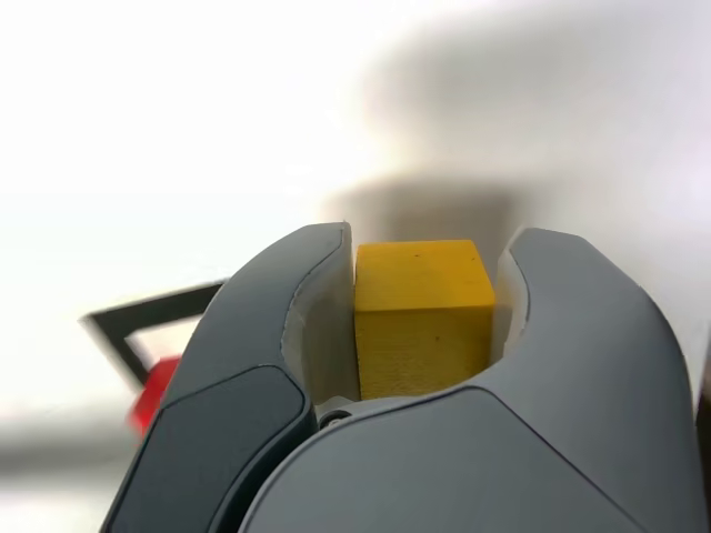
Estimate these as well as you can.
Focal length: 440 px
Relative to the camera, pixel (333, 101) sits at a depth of 17.4 cm.
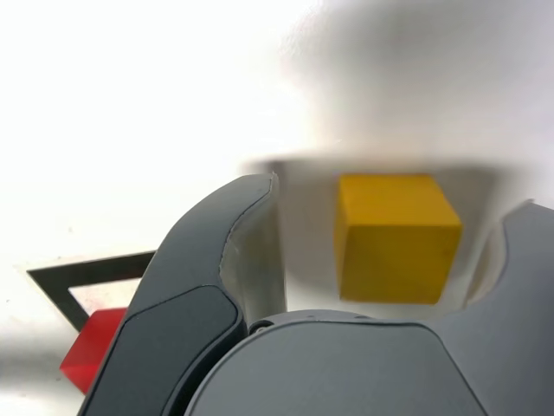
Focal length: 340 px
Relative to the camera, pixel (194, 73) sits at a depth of 13.5 cm.
